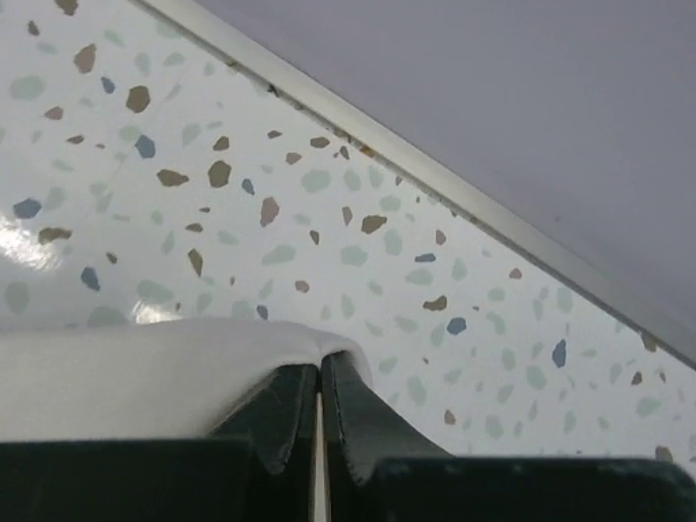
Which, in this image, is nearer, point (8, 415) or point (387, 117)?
point (8, 415)

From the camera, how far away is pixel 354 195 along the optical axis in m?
0.383

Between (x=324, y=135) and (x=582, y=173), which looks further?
(x=324, y=135)

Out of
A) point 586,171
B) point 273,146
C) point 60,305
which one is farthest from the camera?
point 273,146

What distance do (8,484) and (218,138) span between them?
34.9 cm

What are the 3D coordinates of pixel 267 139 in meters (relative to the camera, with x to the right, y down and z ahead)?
(-0.055, -0.083, 0.370)

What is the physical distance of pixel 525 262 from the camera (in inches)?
16.42

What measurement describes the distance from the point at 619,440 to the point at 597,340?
8.0cm

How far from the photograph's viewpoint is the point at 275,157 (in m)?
0.370

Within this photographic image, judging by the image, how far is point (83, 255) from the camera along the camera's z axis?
32.3cm

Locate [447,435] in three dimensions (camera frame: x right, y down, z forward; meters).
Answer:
(0.070, 0.123, 0.376)

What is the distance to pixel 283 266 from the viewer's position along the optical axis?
36.0 centimetres

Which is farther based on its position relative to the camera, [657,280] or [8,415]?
[657,280]

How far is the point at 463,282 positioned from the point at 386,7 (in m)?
0.195

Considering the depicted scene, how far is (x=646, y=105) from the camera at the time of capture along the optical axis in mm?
276

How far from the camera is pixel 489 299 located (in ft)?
1.322

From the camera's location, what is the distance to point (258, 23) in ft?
1.175

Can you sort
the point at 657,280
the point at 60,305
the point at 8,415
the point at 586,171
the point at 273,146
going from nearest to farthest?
1. the point at 8,415
2. the point at 60,305
3. the point at 586,171
4. the point at 273,146
5. the point at 657,280

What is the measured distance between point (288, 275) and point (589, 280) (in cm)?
24.3

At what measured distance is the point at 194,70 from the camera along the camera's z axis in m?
0.362

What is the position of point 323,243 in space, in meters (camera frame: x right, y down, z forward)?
(-0.017, -0.012, 0.370)

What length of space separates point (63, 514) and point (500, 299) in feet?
1.306

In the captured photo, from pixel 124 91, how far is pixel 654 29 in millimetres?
297
